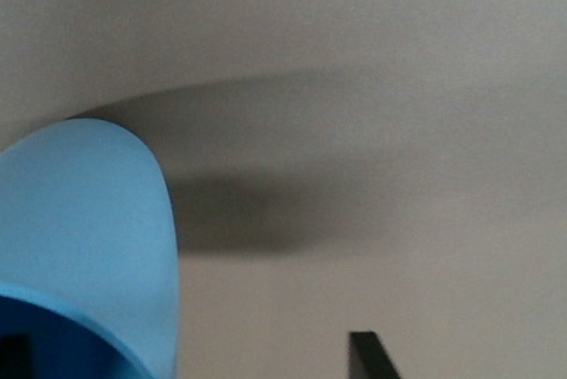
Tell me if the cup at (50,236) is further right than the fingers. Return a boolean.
false

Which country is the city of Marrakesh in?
Morocco

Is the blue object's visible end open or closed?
The end at the bottom left is open, showing a dark blue inside.

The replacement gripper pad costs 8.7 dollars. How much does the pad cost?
The replacement gripper pad costs 8.7 dollars.

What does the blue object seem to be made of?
It seems to be made of smooth plastic.

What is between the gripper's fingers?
A blue, cup-like object, at the left finger

